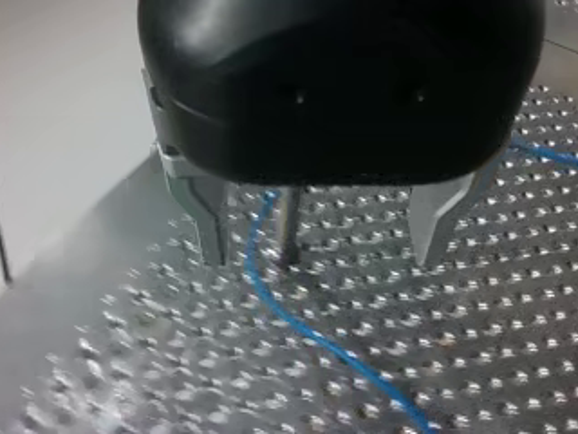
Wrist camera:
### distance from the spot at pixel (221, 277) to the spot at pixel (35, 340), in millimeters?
About 100 millimeters.

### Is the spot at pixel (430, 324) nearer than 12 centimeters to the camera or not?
no

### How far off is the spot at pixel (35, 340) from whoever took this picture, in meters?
It's roughly 0.276 meters from the lens.

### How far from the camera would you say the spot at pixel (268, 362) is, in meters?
It's 0.281 meters away.

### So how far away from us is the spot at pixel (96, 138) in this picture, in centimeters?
36.5 centimeters or so.

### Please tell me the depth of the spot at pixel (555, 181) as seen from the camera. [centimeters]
37.8 centimeters.

